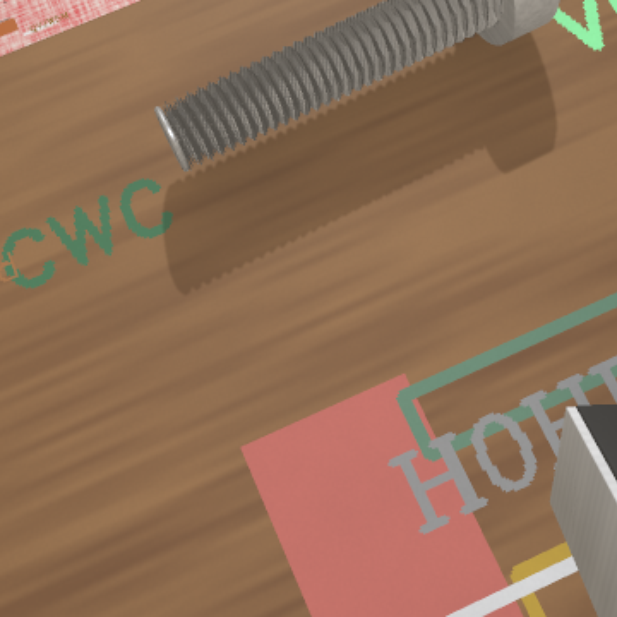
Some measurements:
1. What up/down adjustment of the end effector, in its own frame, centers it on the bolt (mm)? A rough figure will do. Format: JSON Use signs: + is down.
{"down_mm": -45}
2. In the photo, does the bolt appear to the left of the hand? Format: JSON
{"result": false}
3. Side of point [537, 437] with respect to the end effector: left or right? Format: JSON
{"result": "right"}
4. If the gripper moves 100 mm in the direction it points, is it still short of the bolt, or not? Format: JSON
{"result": false}
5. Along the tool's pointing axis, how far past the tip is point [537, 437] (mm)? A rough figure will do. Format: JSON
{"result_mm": 36}
